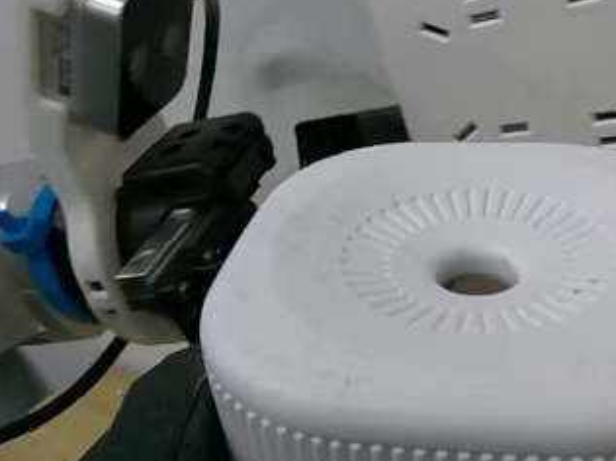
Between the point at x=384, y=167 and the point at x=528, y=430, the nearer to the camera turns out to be the point at x=528, y=430.
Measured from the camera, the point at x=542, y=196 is 4 inches away.
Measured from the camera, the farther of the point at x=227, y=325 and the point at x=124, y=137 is the point at x=124, y=137.
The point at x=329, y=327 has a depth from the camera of 3 inches.
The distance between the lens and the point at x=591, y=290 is 3 inches.
